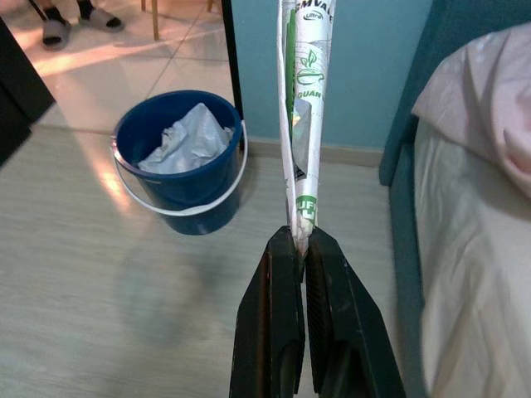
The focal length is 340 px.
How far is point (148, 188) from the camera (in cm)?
78.4
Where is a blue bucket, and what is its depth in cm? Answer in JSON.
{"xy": [197, 199], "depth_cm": 79.1}
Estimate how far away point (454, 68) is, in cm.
57.3
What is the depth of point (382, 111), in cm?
90.1
